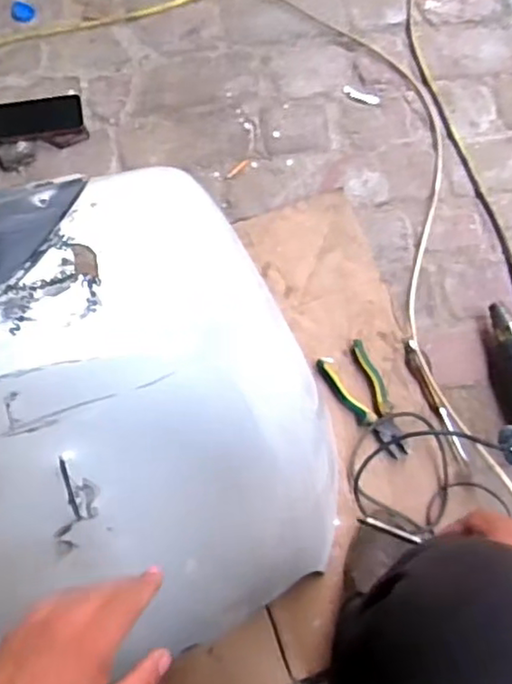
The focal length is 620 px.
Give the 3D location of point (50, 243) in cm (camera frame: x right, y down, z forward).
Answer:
(-16.6, -7.4, 50.4)

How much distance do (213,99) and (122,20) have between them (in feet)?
0.810

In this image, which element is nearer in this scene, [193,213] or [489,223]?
[193,213]

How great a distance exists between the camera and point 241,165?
1.140m

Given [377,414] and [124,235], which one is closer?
[124,235]

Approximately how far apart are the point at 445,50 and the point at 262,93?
0.347 meters

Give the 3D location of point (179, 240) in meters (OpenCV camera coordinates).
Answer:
(-0.073, -0.088, 0.592)

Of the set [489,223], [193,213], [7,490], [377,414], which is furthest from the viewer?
[489,223]

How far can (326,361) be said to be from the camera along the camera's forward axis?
0.983 m

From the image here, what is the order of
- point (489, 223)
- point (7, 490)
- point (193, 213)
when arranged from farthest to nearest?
point (489, 223) → point (193, 213) → point (7, 490)

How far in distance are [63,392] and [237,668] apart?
1.758 feet

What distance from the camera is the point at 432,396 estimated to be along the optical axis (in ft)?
3.192

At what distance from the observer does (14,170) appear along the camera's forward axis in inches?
43.74

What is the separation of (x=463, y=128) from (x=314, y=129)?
267 millimetres

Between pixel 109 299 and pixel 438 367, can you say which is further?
pixel 438 367

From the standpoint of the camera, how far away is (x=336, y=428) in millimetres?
961

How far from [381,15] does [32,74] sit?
0.649 meters

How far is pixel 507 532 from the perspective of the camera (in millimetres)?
528

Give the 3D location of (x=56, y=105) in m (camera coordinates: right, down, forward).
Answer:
(-0.355, -0.402, 1.148)

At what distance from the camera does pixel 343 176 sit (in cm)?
113.8

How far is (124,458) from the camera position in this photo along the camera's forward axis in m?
0.551

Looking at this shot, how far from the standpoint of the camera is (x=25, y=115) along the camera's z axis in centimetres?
113.0

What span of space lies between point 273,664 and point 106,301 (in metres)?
0.595
